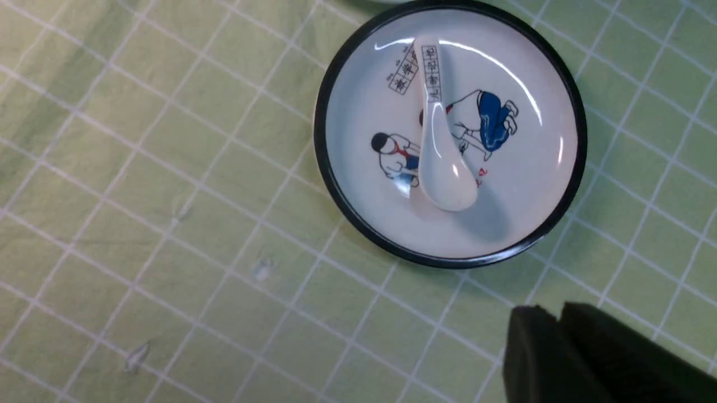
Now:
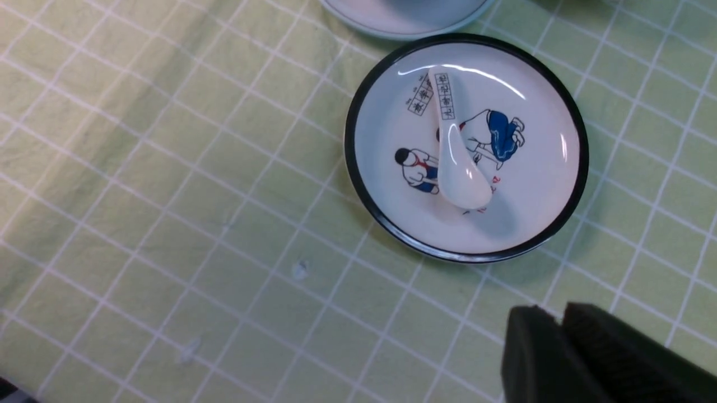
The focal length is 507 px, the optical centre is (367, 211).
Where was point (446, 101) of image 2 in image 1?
[432, 80]
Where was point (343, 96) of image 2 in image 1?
[313, 67]
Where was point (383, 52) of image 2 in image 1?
[363, 15]
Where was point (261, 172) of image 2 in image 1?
[217, 155]
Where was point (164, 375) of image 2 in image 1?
[107, 385]
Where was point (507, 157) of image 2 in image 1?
[497, 146]
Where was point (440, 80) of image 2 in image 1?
[427, 55]
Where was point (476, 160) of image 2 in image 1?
[462, 149]
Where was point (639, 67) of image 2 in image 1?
[650, 45]
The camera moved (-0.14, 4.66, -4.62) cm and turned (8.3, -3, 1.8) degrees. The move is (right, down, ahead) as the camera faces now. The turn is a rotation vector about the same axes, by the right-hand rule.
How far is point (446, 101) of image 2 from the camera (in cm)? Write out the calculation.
Match in image 1: (432, 80)
Lens distortion: small
Without the rotation = (432, 80) rotated by (-8.3, 3, -1.8) degrees = (454, 153)
Disparity in y = 153 - 101 = 52 px
Pixels from centre = 153 - 211 = -58 px
Depth = (focal length × move down - pixels from centre × move ahead) / disparity = (507 × 4.66 - (-58) × (-4.62)) / 52 = (2362.62 - 267.96) / 52 = 2094.66 / 52 = 40.3 cm
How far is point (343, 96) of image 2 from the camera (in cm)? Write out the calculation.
Match in image 1: (313, 67)
Lens distortion: small
Without the rotation = (313, 67) rotated by (-8.3, 3, -1.8) degrees = (338, 145)
Disparity in y = 145 - 96 = 49 px
Pixels from centre = 145 - 211 = -66 px
Depth = (focal length × move down - pixels from centre × move ahead) / disparity = (507 × 4.66 - (-66) × (-4.62)) / 49 = (2362.62 - 304.92) / 49 = 2057.7 / 49 = 42.0 cm
